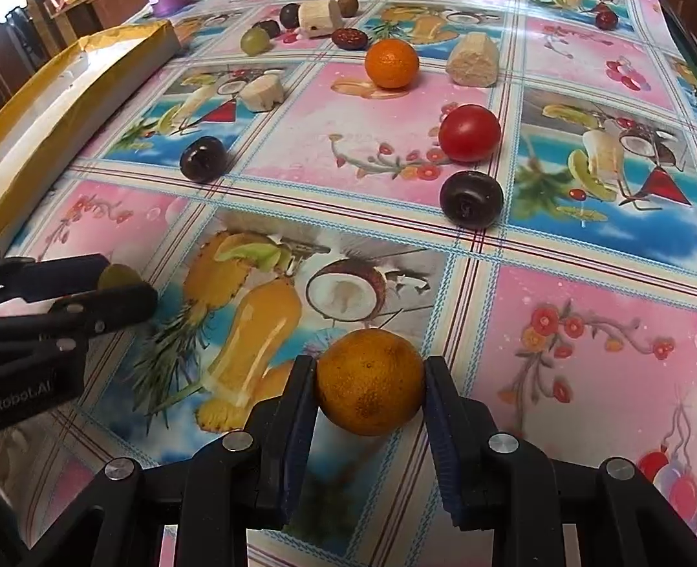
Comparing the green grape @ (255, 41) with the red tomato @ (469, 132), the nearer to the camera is the red tomato.
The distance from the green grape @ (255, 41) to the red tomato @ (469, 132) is 8.7 inches.
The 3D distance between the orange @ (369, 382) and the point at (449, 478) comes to 1.4 inches.
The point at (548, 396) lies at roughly 5.0 inches from the camera.
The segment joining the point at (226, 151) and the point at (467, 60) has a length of 6.3 inches.
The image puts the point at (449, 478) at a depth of 2.9 inches.
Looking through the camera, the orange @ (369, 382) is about 4.0 inches away.
